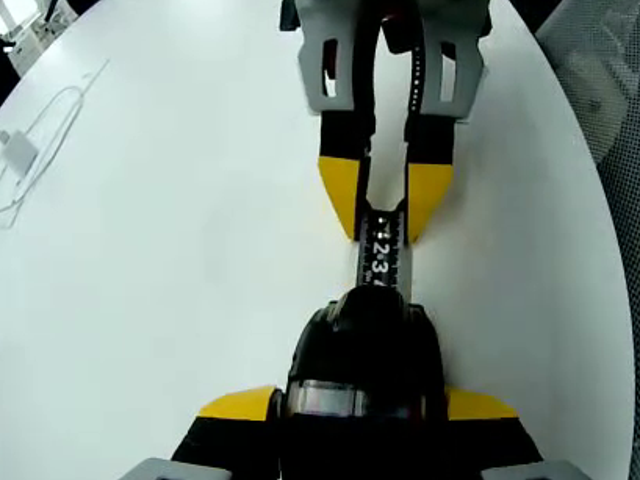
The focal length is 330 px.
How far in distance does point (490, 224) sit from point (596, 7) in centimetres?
26.2

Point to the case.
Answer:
(363, 391)

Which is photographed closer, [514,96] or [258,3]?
[514,96]

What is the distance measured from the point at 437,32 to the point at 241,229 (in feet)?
0.52

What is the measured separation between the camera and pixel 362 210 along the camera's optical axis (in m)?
0.18

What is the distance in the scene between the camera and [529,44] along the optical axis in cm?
24.8

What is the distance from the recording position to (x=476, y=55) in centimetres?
11.5

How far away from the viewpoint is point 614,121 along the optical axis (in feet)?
0.59

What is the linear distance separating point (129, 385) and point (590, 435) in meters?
0.28

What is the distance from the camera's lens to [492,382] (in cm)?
14.3

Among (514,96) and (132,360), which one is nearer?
(132,360)

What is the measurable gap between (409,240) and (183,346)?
0.14m

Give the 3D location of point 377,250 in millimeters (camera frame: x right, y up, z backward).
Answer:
(30, -6, -172)

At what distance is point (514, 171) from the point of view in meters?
0.19

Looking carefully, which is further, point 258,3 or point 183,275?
point 258,3

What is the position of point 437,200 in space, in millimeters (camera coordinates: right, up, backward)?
(57, 19, -153)

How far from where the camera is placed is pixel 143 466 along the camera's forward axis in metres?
0.06

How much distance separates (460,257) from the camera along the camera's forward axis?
174 millimetres
